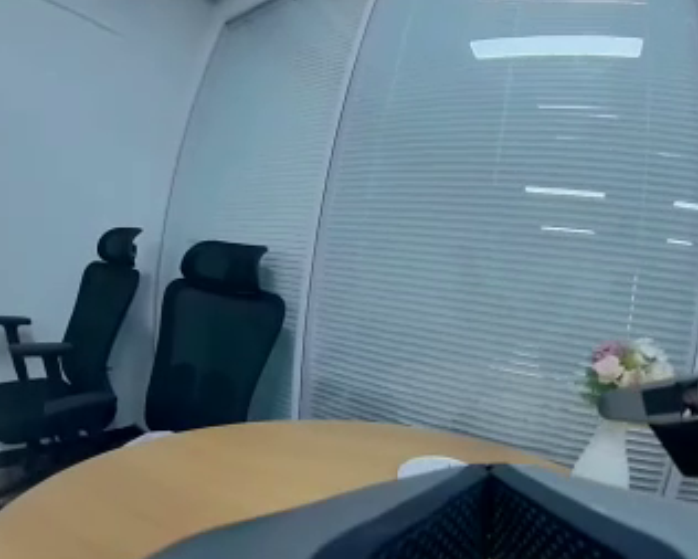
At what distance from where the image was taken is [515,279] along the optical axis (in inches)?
27.80

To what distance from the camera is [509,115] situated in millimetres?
736

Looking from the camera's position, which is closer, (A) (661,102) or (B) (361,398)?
(A) (661,102)

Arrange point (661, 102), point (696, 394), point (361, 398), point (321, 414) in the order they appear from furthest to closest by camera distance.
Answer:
point (321, 414), point (361, 398), point (661, 102), point (696, 394)

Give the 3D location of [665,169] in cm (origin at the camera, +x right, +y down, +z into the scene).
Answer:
(67.5, -26.7, 49.6)

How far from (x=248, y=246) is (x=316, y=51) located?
29.76 inches

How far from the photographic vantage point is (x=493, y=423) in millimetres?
718

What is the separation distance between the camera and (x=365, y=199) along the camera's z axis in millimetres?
980

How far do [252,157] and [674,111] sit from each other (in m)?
1.378

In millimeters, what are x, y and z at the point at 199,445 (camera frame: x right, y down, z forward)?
(-301, 305, 624)

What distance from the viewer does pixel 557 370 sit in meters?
0.631

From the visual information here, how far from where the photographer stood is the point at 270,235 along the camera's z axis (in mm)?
1207

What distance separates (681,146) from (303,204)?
3.553 feet

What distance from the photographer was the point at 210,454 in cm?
59.8

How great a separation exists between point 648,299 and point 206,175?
168.4 cm

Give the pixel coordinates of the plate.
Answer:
(429, 467)

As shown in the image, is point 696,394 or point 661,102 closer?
point 696,394

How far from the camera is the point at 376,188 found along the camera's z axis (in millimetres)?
960
